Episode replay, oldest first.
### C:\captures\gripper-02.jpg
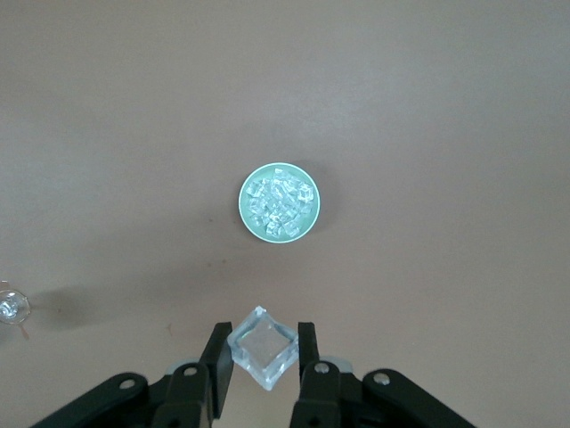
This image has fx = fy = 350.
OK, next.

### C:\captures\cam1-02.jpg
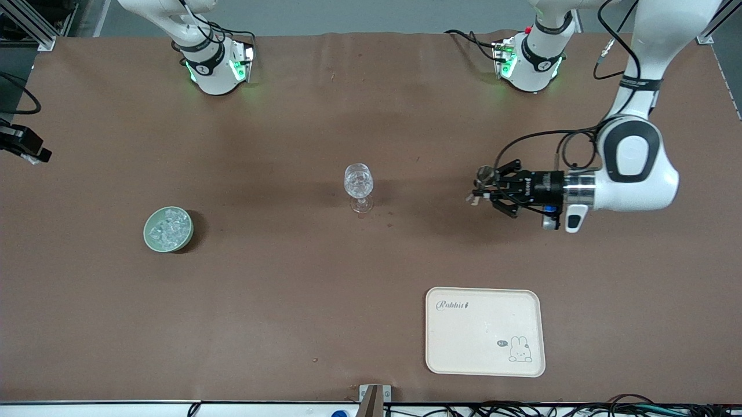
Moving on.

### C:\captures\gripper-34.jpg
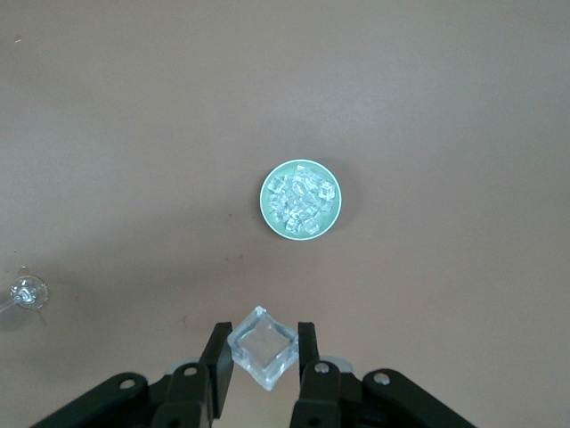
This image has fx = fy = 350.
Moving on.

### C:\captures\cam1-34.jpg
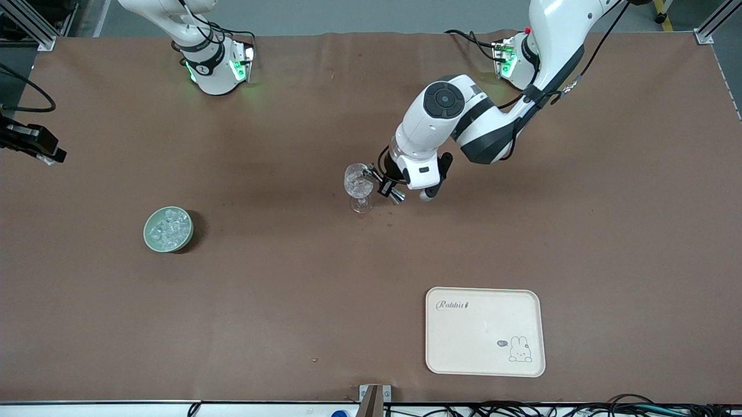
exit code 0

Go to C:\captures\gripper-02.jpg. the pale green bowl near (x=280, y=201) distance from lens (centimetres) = 59
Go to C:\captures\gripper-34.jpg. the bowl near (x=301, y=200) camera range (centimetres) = 59
